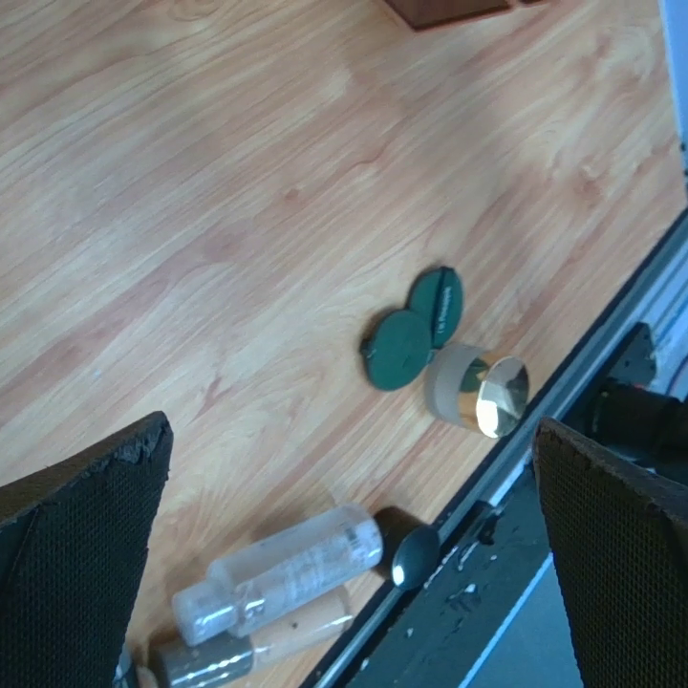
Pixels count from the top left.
Should the hand be moved left or right to match up with the small bottle at (278, 574)?
1. right
2. left
2
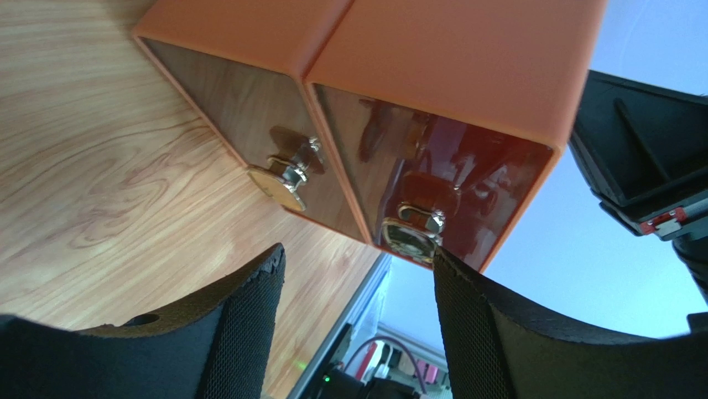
Should the hand be moved left or right to match up with the drawer at (446, 79)?
1. right
2. left
1
